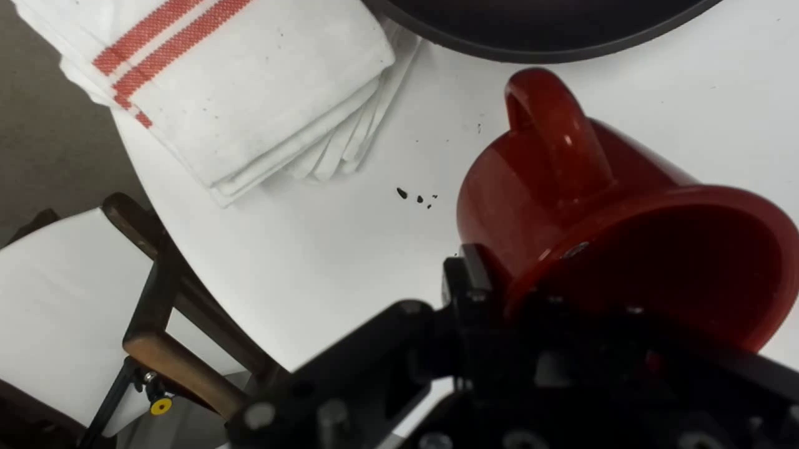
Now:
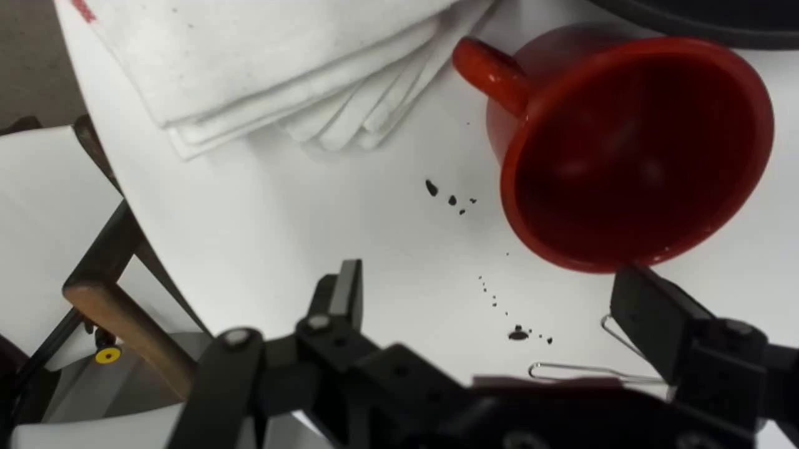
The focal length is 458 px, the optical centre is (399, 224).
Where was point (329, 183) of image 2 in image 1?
[326, 204]
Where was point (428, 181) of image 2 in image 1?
[398, 188]
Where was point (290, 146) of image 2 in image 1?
[293, 183]
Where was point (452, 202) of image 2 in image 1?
[419, 200]
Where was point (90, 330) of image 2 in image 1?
[139, 389]
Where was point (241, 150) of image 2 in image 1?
[259, 193]
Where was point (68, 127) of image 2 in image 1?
[97, 209]
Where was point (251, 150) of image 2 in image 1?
[266, 191]
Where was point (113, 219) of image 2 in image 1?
[150, 279]
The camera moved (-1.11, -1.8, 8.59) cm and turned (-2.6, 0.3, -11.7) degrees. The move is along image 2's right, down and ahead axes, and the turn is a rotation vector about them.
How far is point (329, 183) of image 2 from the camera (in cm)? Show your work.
Same point in image 1: (326, 204)
Lens distortion: small
Corrected for the turn = (326, 204) rotated by (2.6, -0.3, 11.7) degrees = (331, 169)
Disparity in y = 169 - 183 = -14 px
Pixels from centre = 169 - 224 = -55 px
Depth = (focal length * move down - pixels from centre * move ahead) / disparity = (458 * (-1.8) - (-55) * 8.59) / (-14) = (-824.4 - (-472.45)) / (-14) = -351.95 / (-14) = 25.1 cm
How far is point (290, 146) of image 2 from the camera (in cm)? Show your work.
Same point in image 1: (293, 183)
Lens distortion: small
Corrected for the turn = (293, 183) rotated by (2.6, -0.3, 11.7) degrees = (303, 141)
Disparity in x = 303 - 290 = 13 px
Pixels from centre = 303 - 399 = -96 px
Depth = (focal length * move right - pixels from centre * move ahead) / disparity = (458 * (-1.11) - (-96) * 8.59) / 13 = (-508.38 - (-824.64)) / 13 = 316.26 / 13 = 24.3 cm
